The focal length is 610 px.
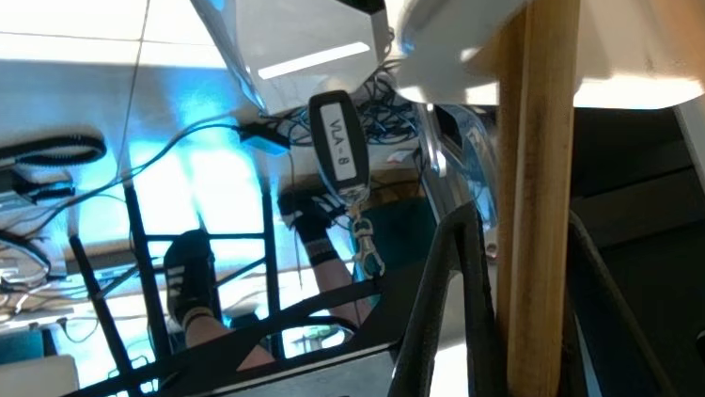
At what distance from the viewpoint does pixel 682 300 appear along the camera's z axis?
0.889 feet

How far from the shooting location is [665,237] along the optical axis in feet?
0.95

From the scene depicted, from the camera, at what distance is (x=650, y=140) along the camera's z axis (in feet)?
1.08

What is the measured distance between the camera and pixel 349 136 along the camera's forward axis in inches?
12.74

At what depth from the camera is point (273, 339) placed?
12.26 inches

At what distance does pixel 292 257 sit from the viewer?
1.52 m

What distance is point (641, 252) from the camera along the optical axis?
287mm

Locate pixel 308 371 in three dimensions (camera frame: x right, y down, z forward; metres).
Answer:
(-0.021, 0.083, 0.296)

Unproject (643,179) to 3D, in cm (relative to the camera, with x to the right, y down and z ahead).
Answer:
(15.6, -1.1, 31.5)

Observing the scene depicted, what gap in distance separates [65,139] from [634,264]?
1.00 m

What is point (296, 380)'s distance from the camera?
0.983 ft

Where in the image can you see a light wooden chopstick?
[539,191]
